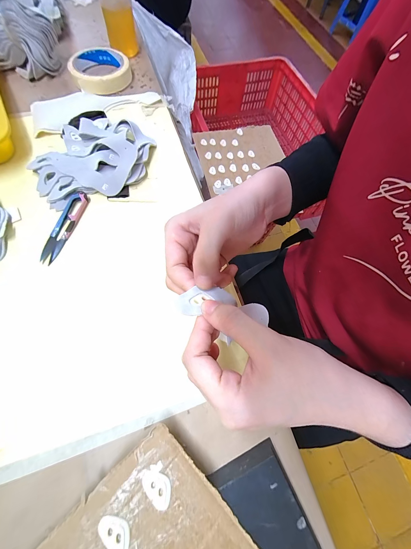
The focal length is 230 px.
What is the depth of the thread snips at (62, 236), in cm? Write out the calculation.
Opposite edges: (82, 191), (43, 263)
Real size ~ 9.8 cm
Apparent size = sqrt((82 - 43)**2 + (263 - 191)**2) = 82 px
Distance = focal length * real size / apparent size = 230 * 9.8 / 82 = 27.5 cm
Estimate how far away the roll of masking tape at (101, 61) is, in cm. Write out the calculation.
Opposite edges: (67, 69), (131, 69)
Real size ~ 11.1 cm
Apparent size = 131 - 67 = 64 px
Distance = focal length * real size / apparent size = 230 * 11.1 / 64 = 39.9 cm
